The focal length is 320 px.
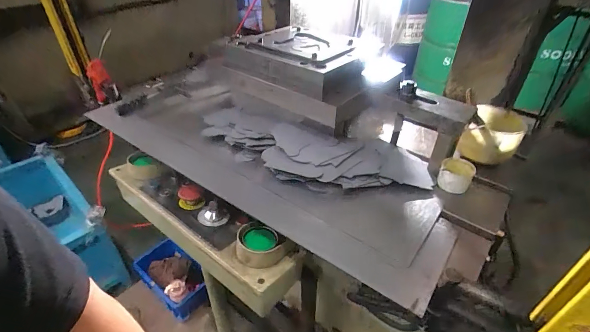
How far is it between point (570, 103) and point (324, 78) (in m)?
2.363

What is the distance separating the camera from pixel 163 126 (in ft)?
2.905

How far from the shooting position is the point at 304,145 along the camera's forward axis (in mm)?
723

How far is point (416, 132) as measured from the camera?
91.4cm

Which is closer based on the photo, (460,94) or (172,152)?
(172,152)

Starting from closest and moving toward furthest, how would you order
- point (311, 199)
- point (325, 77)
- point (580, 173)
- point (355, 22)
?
point (311, 199) < point (325, 77) < point (580, 173) < point (355, 22)

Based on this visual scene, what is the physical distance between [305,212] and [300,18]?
112.4cm

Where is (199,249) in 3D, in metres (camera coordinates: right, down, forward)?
(-0.196, 0.173, 0.651)

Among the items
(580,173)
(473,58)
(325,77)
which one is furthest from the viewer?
(580,173)

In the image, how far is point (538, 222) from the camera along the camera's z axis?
1774 mm

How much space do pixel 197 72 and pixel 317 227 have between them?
30.78 inches

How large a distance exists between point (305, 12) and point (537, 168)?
1.522m

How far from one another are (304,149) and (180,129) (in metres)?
0.374

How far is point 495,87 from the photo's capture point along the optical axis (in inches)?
36.44

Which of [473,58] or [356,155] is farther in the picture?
[473,58]

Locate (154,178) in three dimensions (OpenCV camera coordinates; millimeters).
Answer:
(-364, 31, 821)

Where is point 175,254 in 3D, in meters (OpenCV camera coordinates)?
(-0.536, 0.396, 1.412)

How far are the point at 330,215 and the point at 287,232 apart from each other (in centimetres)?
9.8

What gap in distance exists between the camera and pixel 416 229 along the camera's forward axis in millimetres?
592

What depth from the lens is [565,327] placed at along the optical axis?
1.117ft

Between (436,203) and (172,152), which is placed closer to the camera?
(436,203)

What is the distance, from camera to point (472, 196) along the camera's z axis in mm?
724

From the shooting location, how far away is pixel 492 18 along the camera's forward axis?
837 millimetres
